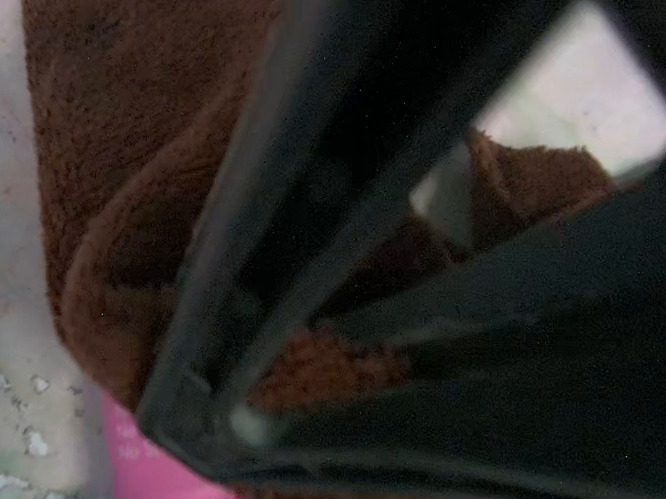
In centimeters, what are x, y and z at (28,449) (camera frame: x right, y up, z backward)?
(-6.2, -3.9, -8.4)

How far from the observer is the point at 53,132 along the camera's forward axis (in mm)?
91

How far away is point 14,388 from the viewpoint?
8.5 cm

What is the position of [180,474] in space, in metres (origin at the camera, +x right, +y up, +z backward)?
(-0.025, -0.035, -0.074)

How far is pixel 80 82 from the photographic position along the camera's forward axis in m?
0.09

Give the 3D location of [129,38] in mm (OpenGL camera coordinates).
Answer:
(-45, 44, -96)

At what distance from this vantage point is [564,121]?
14.6 centimetres

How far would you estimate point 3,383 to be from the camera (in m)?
0.09

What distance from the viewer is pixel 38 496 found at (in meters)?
0.08

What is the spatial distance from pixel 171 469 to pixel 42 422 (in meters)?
0.04

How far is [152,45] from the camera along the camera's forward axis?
0.315 feet

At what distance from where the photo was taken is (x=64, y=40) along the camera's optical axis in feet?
0.32

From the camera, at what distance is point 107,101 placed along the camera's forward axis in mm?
92
